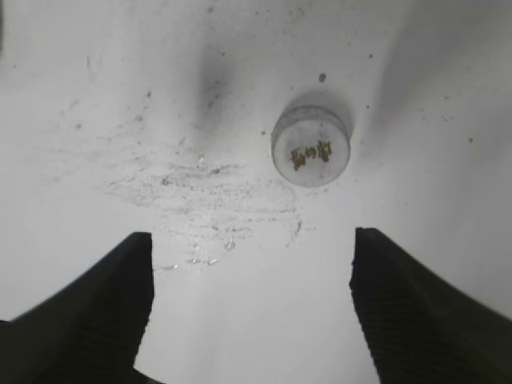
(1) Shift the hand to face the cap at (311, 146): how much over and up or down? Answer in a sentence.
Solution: Move 2.2 centimeters to the right and 2.4 centimeters up to align with the cap at (311, 146).
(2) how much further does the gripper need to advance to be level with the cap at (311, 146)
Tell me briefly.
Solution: 3.5 centimeters.
